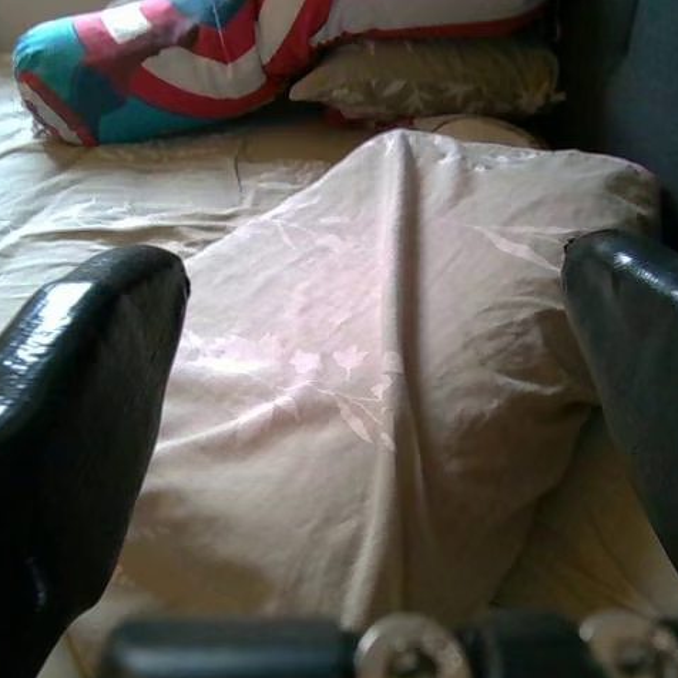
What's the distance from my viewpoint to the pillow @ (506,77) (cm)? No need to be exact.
87
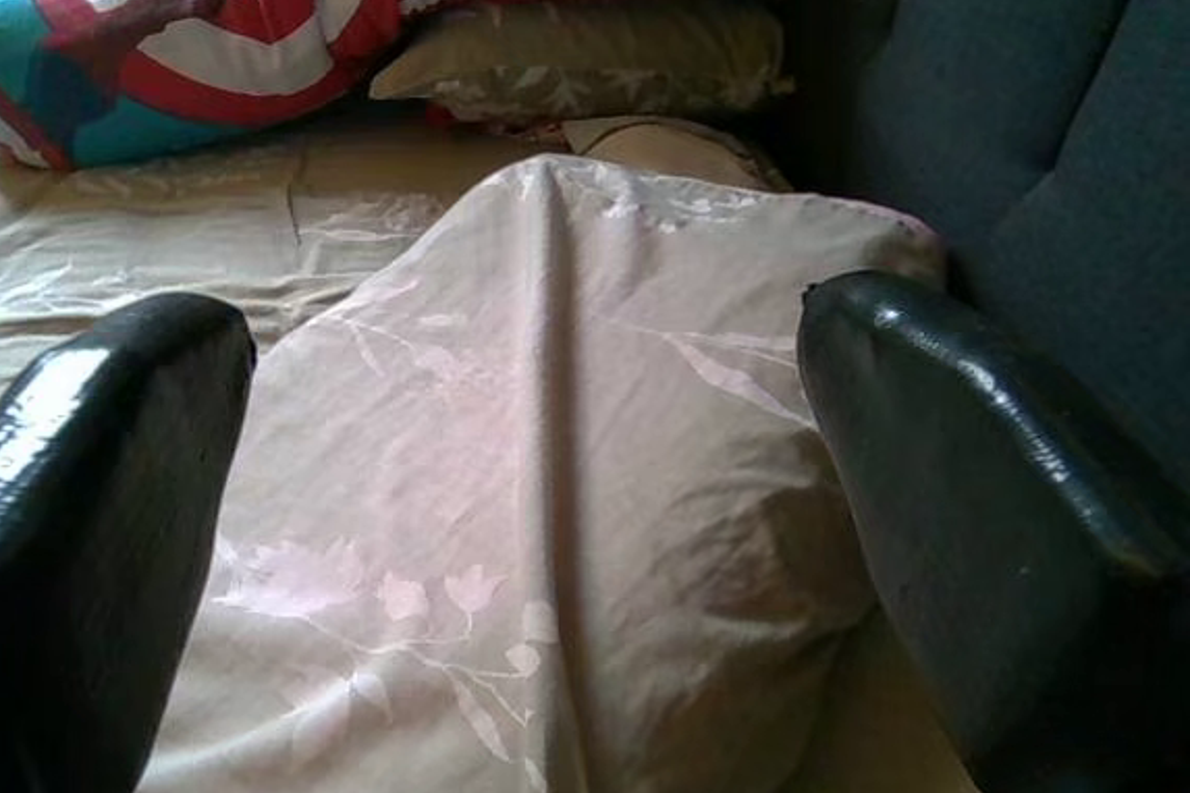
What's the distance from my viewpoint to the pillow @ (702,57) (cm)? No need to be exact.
83
